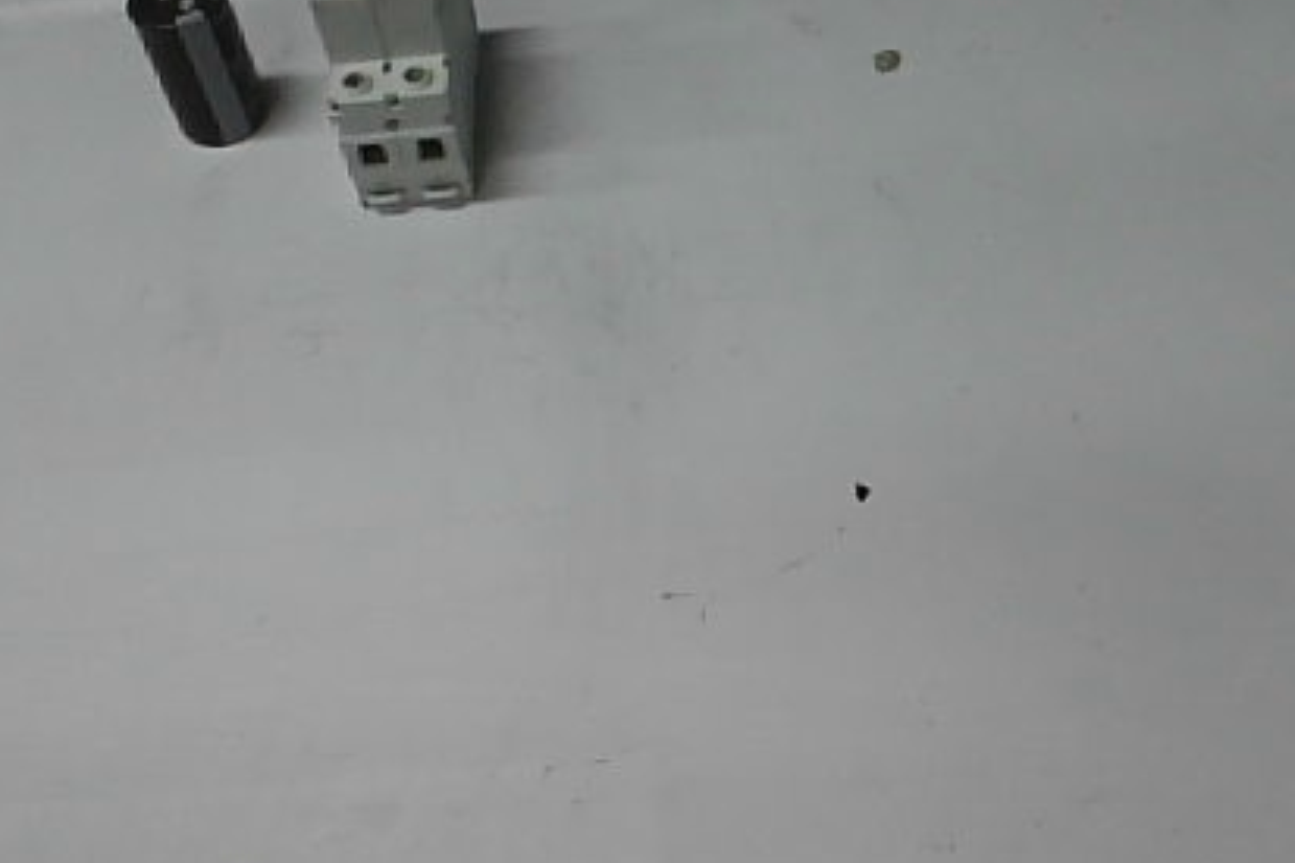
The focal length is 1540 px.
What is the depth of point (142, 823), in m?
0.375
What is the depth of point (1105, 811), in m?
0.351
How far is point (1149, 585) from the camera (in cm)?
38.1
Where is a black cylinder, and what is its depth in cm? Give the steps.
Location: (177, 7)
Edges: (156, 75), (242, 36)
Span in the image = √((242 - 156)² + (75 - 36)²) = 94 px
True span ≈ 2.9 cm
Depth = focal length · true span / span in the image = 1540 · 2.9 / 94 = 47.5 cm
